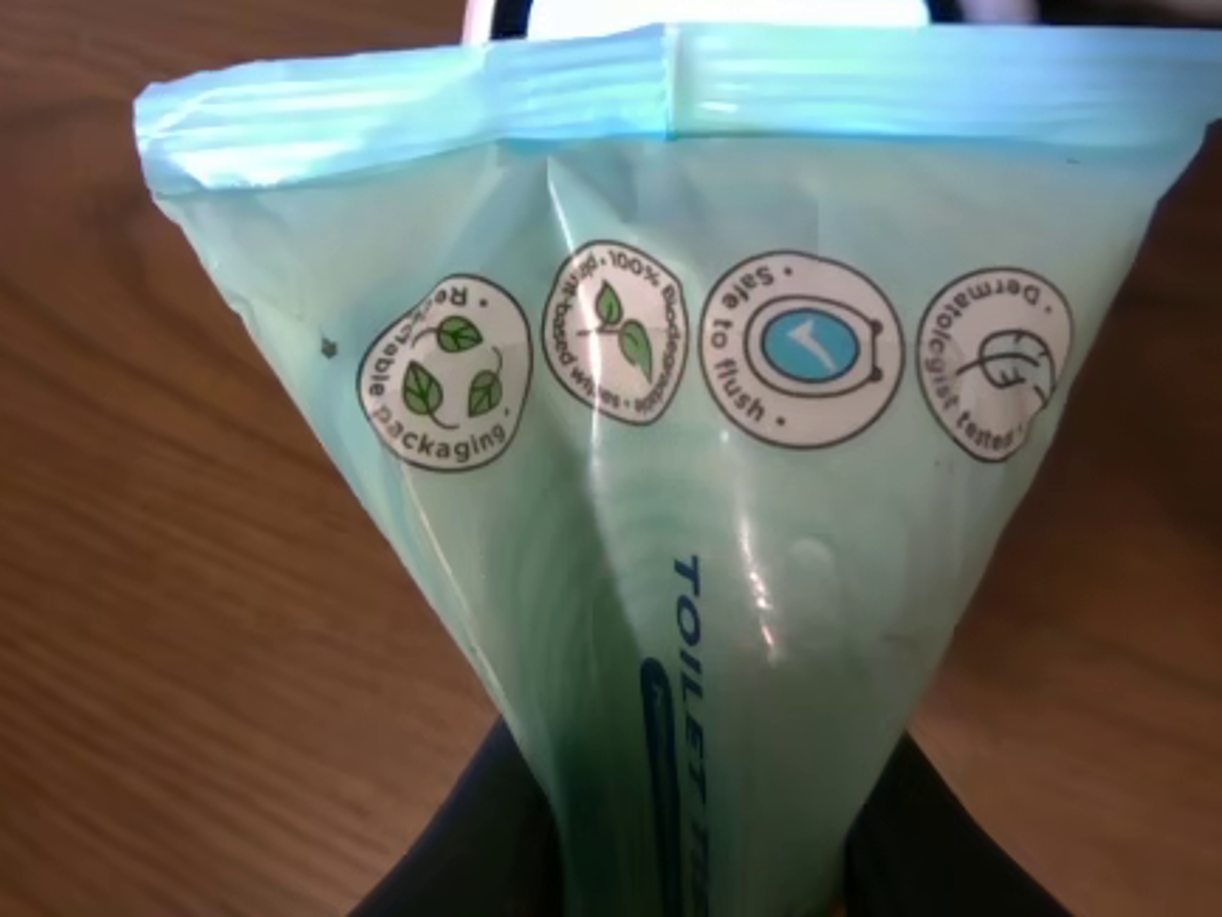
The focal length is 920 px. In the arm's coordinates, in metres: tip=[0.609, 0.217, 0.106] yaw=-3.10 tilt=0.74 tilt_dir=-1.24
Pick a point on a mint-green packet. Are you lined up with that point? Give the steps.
Mint-green packet: at (667, 280)
Spot straight below the gripper: (800, 701)
Error right in the image ≈ 0.009 m (measured in the arm's xy plane; from this camera angle, the point appears left of the landing spot)
Error up in the image ≈ 0.037 m
Image right, in the arm's axes = (cos(yaw), sin(yaw)) = (cos(-3.10), sin(-3.10)) = (-0.999, -0.042)
Image up, in the arm's axes = (-sin(yaw), cos(yaw)) = (0.042, -0.999)
Move = error right × image right + error up × image up = 0.009 × (-0.999, -0.042) + 0.037 × (0.042, -0.999) = (-0.007, -0.037) m
Goal = tip + move = (0.609, 0.217) + (-0.007, -0.037) = (0.602, 0.180) m
Distance to move = √((-0.007)² + (-0.037)²) = 0.038 m
Lined up (within 0.02 m)? 0.038 ≥ 0.02, so no
